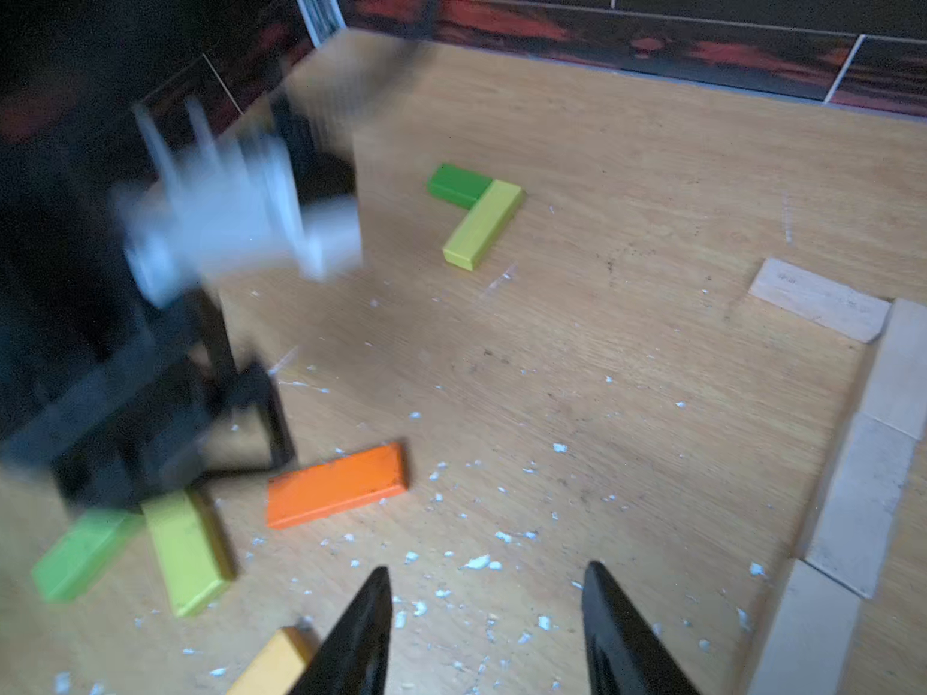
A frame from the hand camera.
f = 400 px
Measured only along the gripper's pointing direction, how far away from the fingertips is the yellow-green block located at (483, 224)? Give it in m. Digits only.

0.296

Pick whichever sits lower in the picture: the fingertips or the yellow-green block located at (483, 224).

the fingertips

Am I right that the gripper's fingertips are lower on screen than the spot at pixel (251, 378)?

yes

